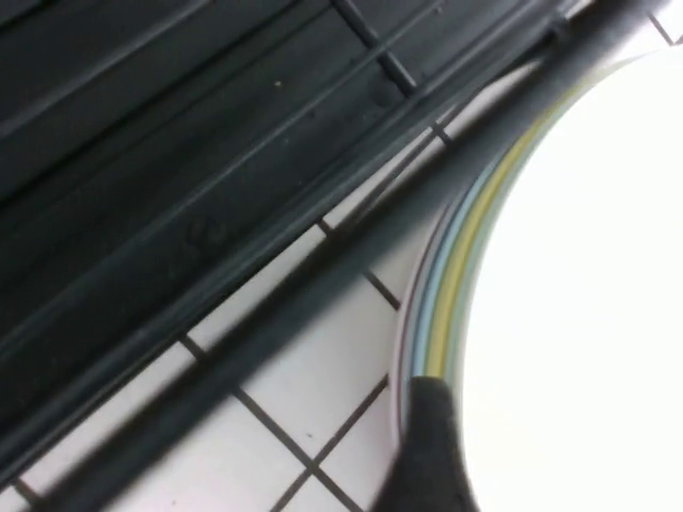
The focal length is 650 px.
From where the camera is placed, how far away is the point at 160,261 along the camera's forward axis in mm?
150

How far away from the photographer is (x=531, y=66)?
0.203 metres

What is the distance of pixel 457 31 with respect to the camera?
192mm

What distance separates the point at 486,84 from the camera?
0.195 m

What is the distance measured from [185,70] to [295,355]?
7.5 centimetres

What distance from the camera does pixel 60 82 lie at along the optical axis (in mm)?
148

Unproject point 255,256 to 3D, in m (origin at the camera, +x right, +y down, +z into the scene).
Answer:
(-0.022, -0.001, 0.159)

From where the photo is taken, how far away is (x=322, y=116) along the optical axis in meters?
0.170

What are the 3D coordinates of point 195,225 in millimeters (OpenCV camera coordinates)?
(-35, -9, 154)

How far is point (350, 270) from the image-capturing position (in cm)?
17.1

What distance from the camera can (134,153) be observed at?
0.151m

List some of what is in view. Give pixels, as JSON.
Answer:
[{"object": "plate", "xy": [577, 300]}]

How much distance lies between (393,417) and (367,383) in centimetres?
1.9

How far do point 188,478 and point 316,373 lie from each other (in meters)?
0.038

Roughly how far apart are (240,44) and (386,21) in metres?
0.044
